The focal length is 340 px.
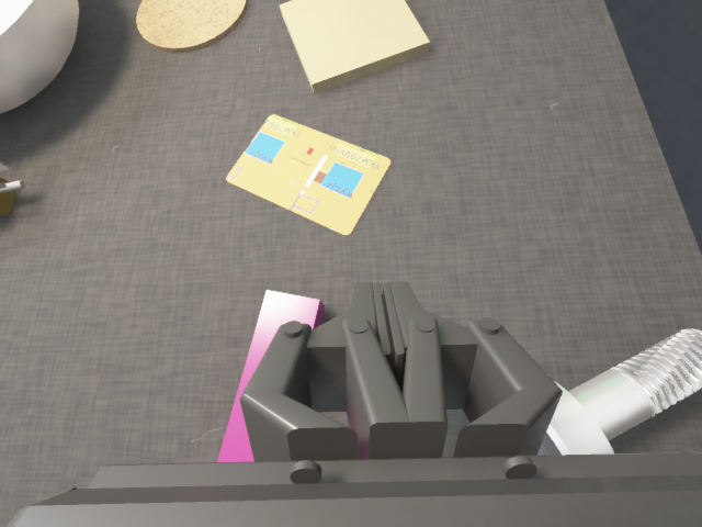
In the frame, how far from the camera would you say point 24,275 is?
0.201 metres

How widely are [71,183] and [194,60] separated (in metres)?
0.118

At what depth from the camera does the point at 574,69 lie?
20.6 cm

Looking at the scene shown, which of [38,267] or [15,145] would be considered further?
[15,145]

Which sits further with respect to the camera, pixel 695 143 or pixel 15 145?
pixel 695 143

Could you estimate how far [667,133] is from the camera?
54.9cm

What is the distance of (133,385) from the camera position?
17.3cm

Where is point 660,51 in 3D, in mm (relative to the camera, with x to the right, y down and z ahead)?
(502, -344, 553)

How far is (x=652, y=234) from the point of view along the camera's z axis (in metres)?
0.169

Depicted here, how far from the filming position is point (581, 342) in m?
0.157

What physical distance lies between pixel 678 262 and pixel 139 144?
31.2 cm

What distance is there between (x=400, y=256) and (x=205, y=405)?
0.122 m

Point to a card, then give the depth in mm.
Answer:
(309, 174), 201 mm

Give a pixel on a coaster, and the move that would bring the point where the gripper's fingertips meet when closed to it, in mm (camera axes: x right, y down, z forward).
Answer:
(188, 22), offset (-129, -192, 145)

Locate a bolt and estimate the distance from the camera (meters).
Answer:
(625,396), 0.123 meters

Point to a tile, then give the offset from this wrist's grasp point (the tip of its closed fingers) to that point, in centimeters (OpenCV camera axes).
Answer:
(351, 37), offset (-0.9, -16.3, 11.7)

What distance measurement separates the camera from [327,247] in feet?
0.609

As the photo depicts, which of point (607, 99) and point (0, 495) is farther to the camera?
point (607, 99)

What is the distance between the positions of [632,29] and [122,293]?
2.868 feet

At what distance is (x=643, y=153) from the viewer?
0.184 metres

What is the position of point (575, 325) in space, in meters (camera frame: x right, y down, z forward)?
(0.105, 0.029, 0.160)
